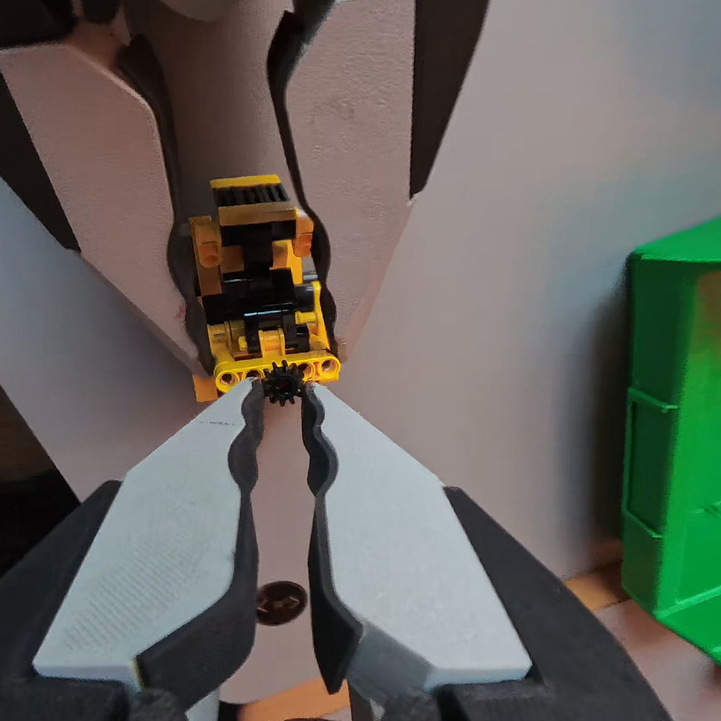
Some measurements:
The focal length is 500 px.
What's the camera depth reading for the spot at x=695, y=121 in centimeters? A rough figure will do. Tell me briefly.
25 cm, roughly.
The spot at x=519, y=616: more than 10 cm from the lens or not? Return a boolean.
False
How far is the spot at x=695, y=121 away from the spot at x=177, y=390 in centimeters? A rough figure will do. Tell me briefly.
~24 cm
